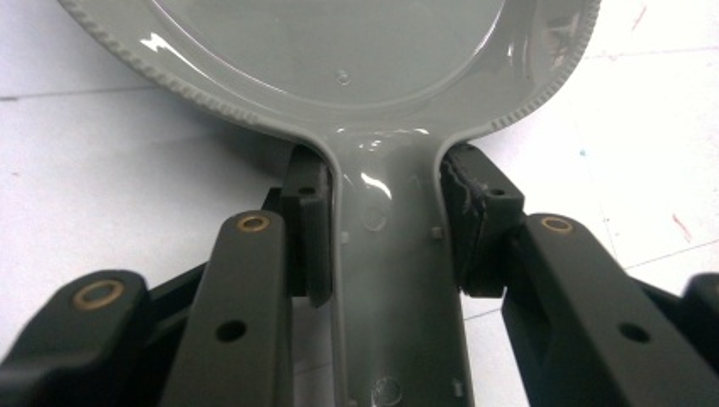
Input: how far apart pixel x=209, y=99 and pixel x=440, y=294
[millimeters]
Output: 66 mm
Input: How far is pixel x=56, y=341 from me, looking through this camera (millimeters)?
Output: 46 mm
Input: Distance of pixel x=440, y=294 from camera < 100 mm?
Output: Yes
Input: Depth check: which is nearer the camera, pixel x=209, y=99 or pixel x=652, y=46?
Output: Pixel x=209, y=99
